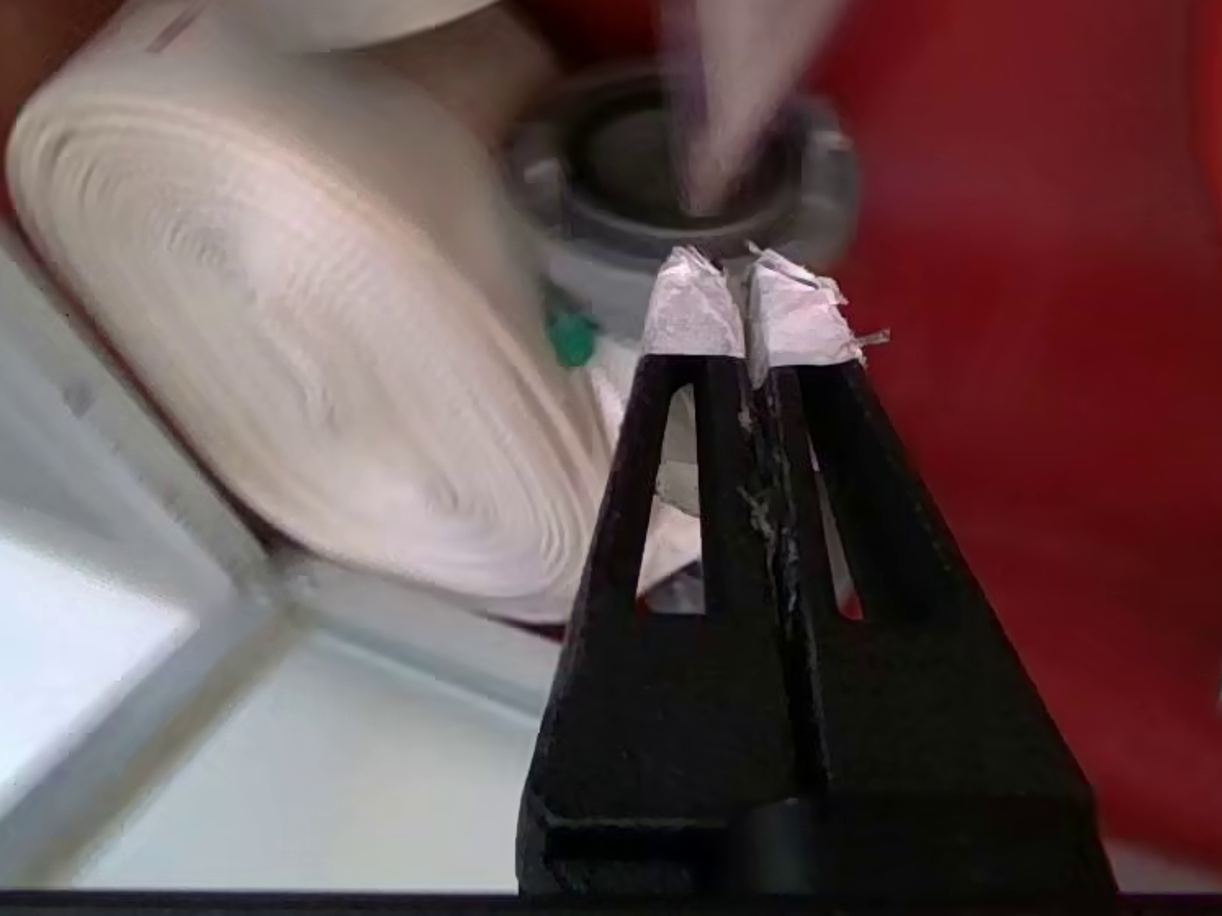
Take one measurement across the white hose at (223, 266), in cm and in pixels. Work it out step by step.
Actual span: about 17.0 cm
Edges: (23, 220), (541, 339)
Span in pixels = sqrt((541 - 23)^2 + (339 - 220)^2) = 531 px
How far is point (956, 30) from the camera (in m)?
0.314
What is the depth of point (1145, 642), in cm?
45.1
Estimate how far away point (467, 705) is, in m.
0.429
